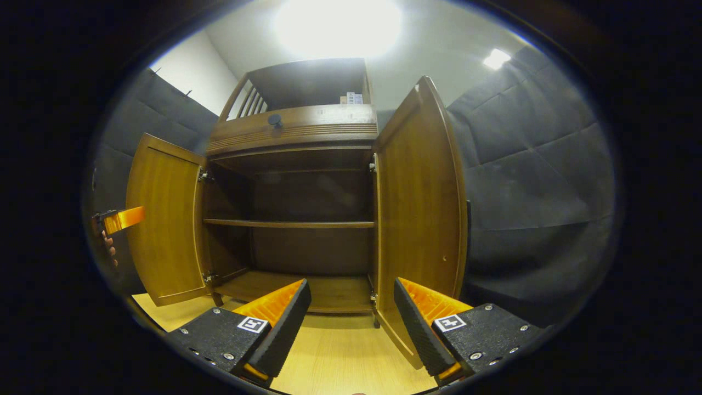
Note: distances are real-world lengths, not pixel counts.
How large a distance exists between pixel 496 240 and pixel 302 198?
0.885 meters

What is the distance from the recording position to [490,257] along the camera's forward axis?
591 mm

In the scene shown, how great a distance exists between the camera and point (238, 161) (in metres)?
0.413

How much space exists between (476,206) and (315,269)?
0.838 m

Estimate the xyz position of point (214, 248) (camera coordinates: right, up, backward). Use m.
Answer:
(-0.429, -0.164, -0.404)

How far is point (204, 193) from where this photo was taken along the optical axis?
14.36 inches

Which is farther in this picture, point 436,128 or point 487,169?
point 487,169

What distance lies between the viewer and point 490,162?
64.2 centimetres

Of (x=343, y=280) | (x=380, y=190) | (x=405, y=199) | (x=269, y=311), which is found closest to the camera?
(x=269, y=311)

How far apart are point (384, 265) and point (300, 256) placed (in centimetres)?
45.9

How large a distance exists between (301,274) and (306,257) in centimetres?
8.9

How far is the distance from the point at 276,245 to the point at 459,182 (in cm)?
71.7

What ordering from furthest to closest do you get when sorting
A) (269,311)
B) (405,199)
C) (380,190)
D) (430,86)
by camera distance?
(380,190)
(405,199)
(430,86)
(269,311)

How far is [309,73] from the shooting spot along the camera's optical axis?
1.870 feet

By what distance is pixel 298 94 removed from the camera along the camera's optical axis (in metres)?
0.710

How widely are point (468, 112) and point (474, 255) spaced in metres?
0.923

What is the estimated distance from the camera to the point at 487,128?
631 mm

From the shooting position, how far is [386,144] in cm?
31.6

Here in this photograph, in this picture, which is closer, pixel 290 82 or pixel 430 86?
pixel 430 86

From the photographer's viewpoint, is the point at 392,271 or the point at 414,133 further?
the point at 392,271

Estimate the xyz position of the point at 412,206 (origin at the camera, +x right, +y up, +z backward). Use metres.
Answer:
(0.084, -0.007, -0.232)

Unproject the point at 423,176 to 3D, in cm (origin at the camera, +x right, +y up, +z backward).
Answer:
(8.8, 3.5, -20.1)

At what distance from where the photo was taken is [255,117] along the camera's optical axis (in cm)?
37.8
